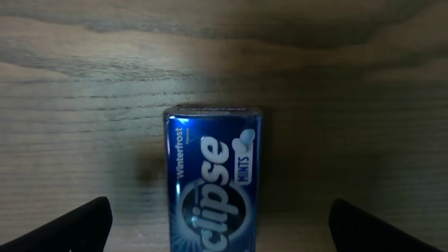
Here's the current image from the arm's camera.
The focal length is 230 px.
Quick sanity check: is the blue pack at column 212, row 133 closer than 13 millimetres to the end effector tips? (yes/no)
No
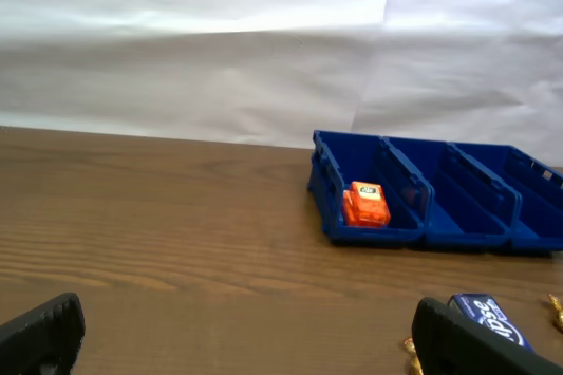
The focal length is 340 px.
Quick sanity check: is the orange box at column 369, row 209 closer than 200 millimetres to the end effector tips? (yes/no)
No
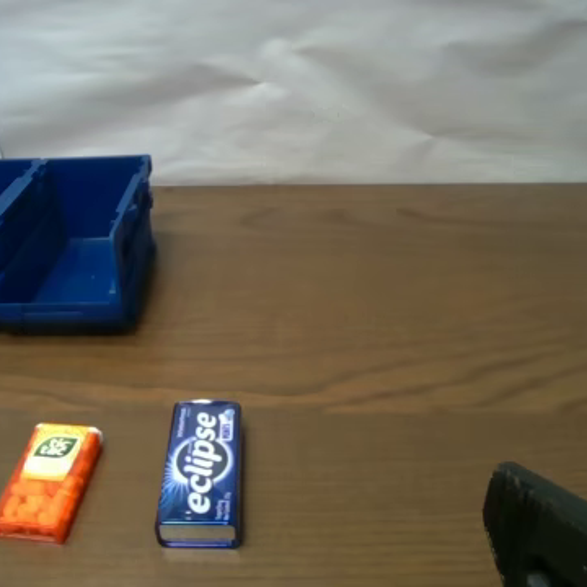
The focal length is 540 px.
Quick sanity check: is the blue pack at column 198, row 512 closer than 70 millimetres to the end effector tips? (yes/no)
No
